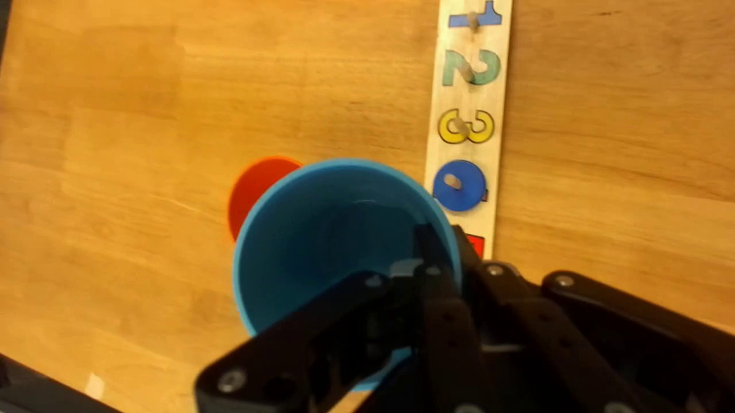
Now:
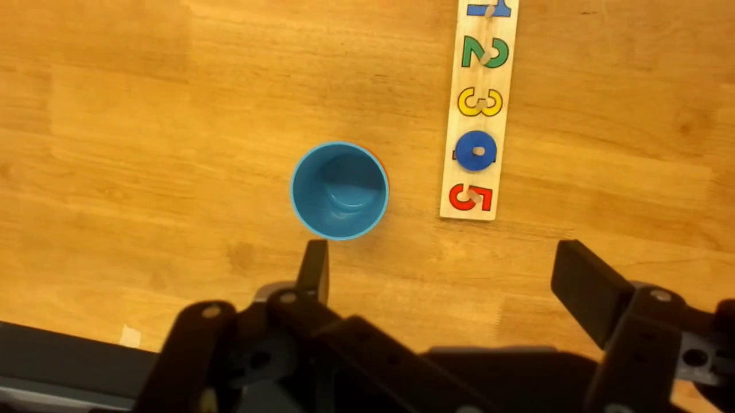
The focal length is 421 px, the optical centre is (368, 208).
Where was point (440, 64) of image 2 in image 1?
[422, 87]
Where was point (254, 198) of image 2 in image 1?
[221, 239]
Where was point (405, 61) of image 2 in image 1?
[383, 86]
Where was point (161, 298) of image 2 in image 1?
[127, 346]
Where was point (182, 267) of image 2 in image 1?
[149, 311]
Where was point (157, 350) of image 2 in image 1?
[115, 404]
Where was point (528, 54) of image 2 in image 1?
[531, 69]
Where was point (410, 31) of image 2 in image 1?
[390, 53]
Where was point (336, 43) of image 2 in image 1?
[312, 72]
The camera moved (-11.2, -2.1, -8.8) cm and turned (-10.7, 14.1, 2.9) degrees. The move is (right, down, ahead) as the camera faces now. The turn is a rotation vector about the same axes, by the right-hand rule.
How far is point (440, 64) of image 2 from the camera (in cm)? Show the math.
Same point in image 1: (422, 87)
Lens distortion: small
With the camera's turn undone = (422, 87) rotated by (10.7, -14.1, -2.9) degrees = (309, -5)
Parallax in x = 309 - 440 = -131 px
Pixels from centre = 309 - 368 = -59 px
Depth = (focal length · move right - pixels from centre · move ahead) / parallax = (421 · (-11.2) - (-59) · (-8.8)) / (-131) = (-4715.2 - 519.2) / (-131) = -5234.4 / (-131) = 40.0 cm
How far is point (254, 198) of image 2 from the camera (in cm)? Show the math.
Same point in image 1: (221, 239)
Lens distortion: small
With the camera's turn undone = (221, 239) rotated by (10.7, -14.1, -2.9) degrees = (90, 170)
Parallax in x = 90 - 254 = -164 px
Pixels from centre = 90 - 368 = -278 px
Depth = (focal length · move right - pixels from centre · move ahead) / parallax = (421 · (-11.2) - (-278) · (-8.8)) / (-164) = (-4715.2 - 2446.4) / (-164) = -7161.6 / (-164) = 43.7 cm
